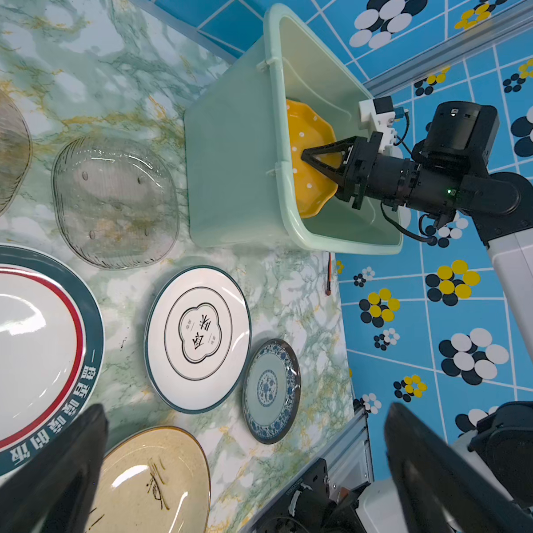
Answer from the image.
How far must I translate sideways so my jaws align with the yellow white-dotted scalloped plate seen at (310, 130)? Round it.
11 cm right
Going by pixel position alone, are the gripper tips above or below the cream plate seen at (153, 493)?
above
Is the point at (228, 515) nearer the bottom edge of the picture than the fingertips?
yes
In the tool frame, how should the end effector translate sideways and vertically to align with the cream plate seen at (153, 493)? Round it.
10 cm left / 30 cm down
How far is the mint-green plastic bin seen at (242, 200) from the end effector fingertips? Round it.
26 cm
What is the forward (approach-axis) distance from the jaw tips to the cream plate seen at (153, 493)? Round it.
13 cm
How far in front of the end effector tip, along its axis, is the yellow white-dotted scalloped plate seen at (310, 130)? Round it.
42 cm
